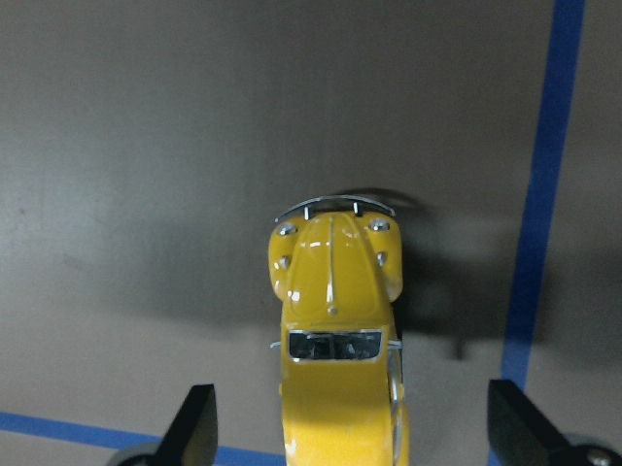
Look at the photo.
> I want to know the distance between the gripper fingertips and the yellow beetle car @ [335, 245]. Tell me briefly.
The gap between the jaw tips and the yellow beetle car @ [335, 245] is about 55 millimeters.
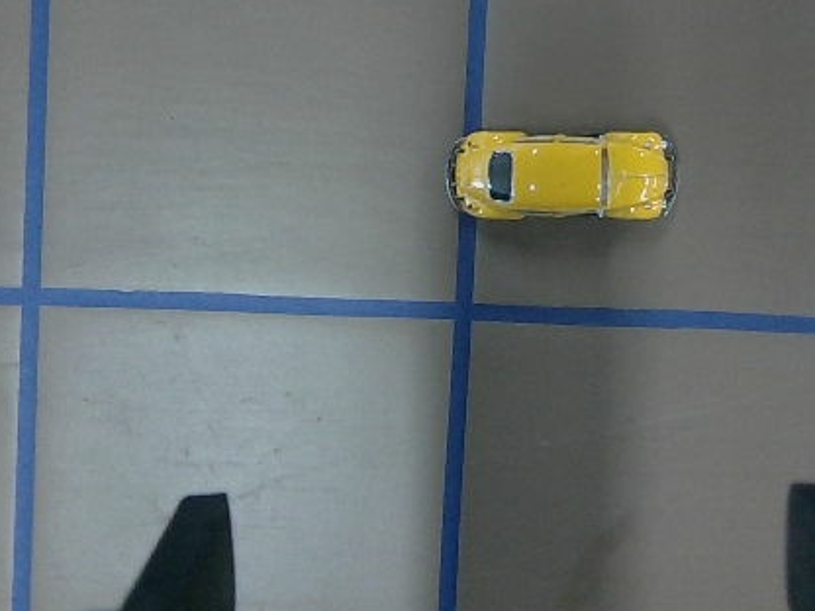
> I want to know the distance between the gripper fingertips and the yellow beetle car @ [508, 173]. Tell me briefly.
The gap between the jaw tips and the yellow beetle car @ [508, 173] is about 327 millimeters.
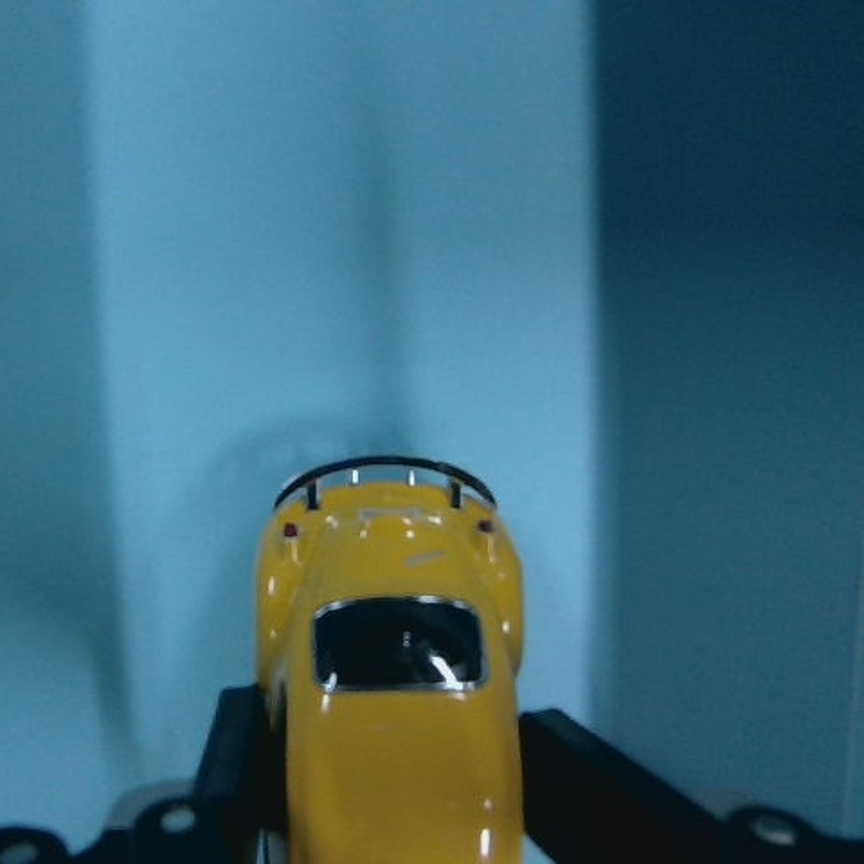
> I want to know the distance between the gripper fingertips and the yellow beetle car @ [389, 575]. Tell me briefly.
The gap between the jaw tips and the yellow beetle car @ [389, 575] is about 41 millimeters.
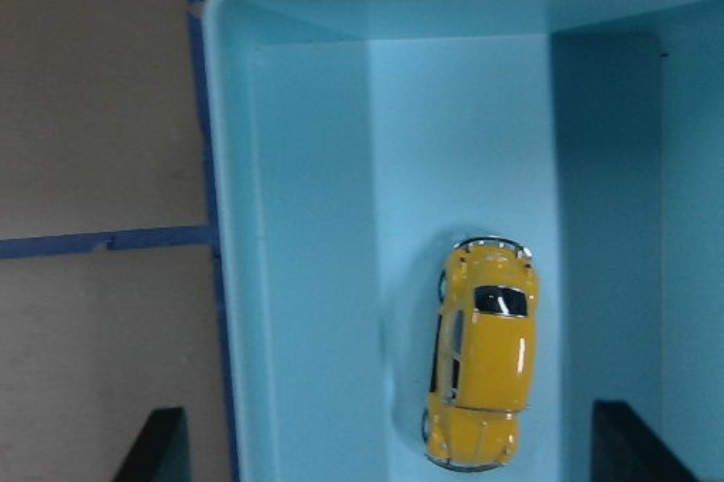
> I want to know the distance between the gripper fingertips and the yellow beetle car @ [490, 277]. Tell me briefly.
The gap between the jaw tips and the yellow beetle car @ [490, 277] is about 178 millimeters.
